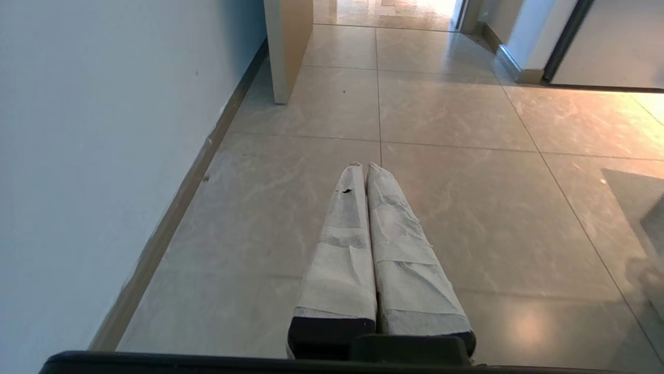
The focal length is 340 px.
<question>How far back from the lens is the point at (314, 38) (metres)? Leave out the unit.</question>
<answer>2.000</answer>
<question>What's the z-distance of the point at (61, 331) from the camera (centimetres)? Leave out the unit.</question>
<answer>60.5</answer>
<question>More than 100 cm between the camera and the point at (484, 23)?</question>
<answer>Yes</answer>
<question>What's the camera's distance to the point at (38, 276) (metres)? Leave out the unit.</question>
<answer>0.549</answer>
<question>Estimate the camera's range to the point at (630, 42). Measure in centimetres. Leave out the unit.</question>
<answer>148.2</answer>
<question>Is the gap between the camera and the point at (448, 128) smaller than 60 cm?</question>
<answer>No</answer>
